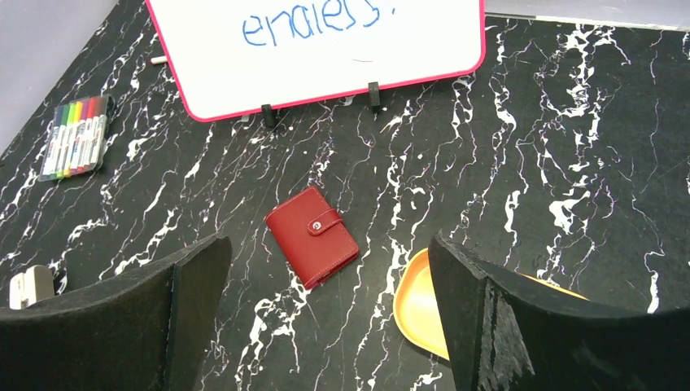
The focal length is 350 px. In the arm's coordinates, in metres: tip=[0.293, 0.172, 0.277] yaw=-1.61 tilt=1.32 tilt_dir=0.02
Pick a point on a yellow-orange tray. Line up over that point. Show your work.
Yellow-orange tray: at (415, 309)
Going straight down, the gripper lands at: (388, 317)
Offset right in the image ≈ 0.029 m
Offset up in the image ≈ 0.006 m
Image right, in the arm's axes = (cos(yaw), sin(yaw)) = (cos(-1.61), sin(-1.61)) = (-0.039, -0.999)
Image up, in the arm's axes = (-sin(yaw), cos(yaw)) = (0.999, -0.039)
Move = offset right × image right + offset up × image up = 0.029 × (-0.039, -0.999) + 0.006 × (0.999, -0.039) = (0.005, -0.029) m
Goal = tip + move = (0.293, 0.172) + (0.005, -0.029) = (0.298, 0.143) m
Length of the move = √(0.005² + (-0.029)²) = 0.029 m
Lined up before the move (within 0.02 m)? 0.029 ≥ 0.02, so no
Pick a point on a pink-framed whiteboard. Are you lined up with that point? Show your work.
Pink-framed whiteboard: at (281, 53)
Going straight down, the gripper lands at: (388, 317)
Offset right in the image ≈ -0.113 m
Offset up in the image ≈ 0.328 m
Image right, in the arm's axes = (cos(yaw), sin(yaw)) = (cos(-1.61), sin(-1.61)) = (-0.039, -0.999)
Image up, in the arm's axes = (-sin(yaw), cos(yaw)) = (0.999, -0.039)
Move = offset right × image right + offset up × image up = -0.113 × (-0.039, -0.999) + 0.328 × (0.999, -0.039) = (0.332, 0.100) m
Goal = tip + move = (0.293, 0.172) + (0.332, 0.100) = (0.625, 0.272) m
Length of the move = √(0.332² + 0.100²) = 0.347 m
Lined up (within 0.02 m)? 0.347 ≥ 0.02, so no
